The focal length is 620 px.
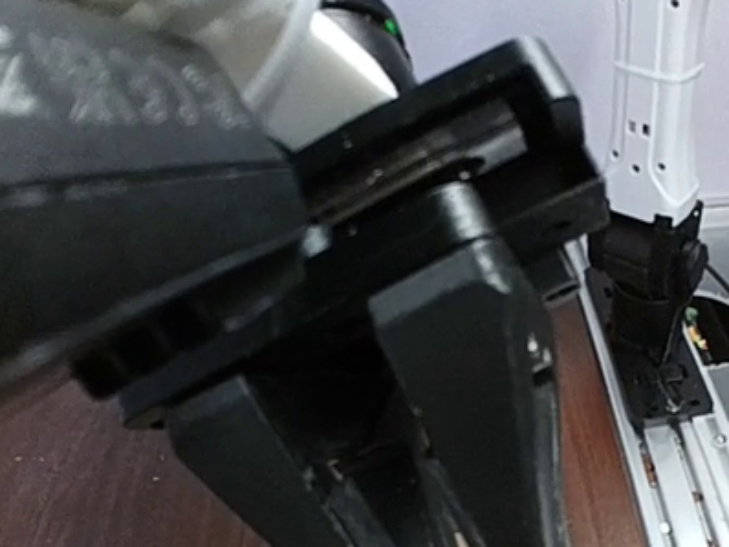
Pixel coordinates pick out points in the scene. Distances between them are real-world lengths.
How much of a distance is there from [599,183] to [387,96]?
37 millimetres

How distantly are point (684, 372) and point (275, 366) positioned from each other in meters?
0.45

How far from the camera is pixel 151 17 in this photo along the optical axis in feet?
0.14

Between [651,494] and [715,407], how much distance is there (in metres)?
0.10

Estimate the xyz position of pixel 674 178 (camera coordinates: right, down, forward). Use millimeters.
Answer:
(200, -66, 365)

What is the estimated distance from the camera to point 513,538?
8.2 cm

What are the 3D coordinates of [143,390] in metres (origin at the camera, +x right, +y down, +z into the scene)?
(-0.037, 0.019, 0.097)

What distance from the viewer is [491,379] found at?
0.08 metres

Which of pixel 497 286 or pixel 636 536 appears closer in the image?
pixel 497 286

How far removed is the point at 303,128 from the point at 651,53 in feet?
1.06

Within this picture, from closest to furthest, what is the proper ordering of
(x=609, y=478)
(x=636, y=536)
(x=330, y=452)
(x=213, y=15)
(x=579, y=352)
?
(x=213, y=15) < (x=330, y=452) < (x=636, y=536) < (x=609, y=478) < (x=579, y=352)

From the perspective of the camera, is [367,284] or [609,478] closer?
[367,284]

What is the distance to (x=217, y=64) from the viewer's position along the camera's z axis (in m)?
0.05

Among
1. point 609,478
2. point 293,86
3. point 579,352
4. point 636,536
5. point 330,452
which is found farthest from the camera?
point 579,352

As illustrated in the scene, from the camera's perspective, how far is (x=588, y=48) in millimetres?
568

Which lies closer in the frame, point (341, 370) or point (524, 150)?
point (524, 150)

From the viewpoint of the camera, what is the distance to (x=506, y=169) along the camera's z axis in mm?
95

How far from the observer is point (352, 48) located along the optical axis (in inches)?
3.26

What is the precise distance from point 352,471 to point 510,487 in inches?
1.49

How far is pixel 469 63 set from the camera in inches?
3.38

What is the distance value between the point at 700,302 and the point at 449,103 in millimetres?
522

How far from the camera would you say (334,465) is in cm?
10.1

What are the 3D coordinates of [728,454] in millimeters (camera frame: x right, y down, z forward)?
(267, 131, 385)
